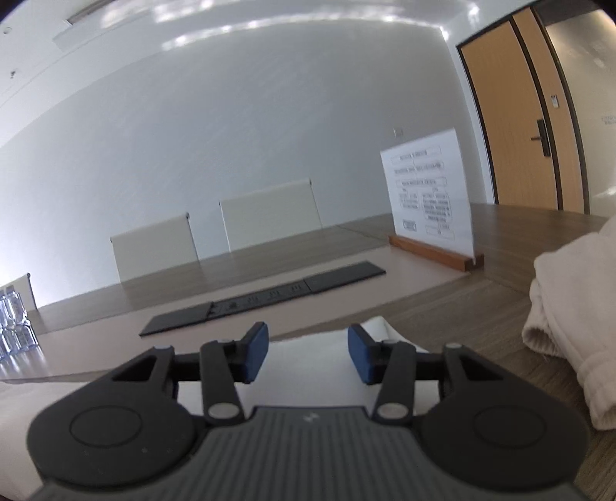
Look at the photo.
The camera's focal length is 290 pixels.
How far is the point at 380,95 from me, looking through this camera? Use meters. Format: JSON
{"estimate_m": 2.13}
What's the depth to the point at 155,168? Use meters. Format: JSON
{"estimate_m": 1.92}
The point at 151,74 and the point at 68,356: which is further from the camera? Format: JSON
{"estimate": "point at 151,74"}
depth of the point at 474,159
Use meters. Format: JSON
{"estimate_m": 2.38}
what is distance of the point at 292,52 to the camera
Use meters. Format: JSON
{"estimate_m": 1.94}
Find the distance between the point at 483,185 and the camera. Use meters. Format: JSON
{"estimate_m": 2.45}
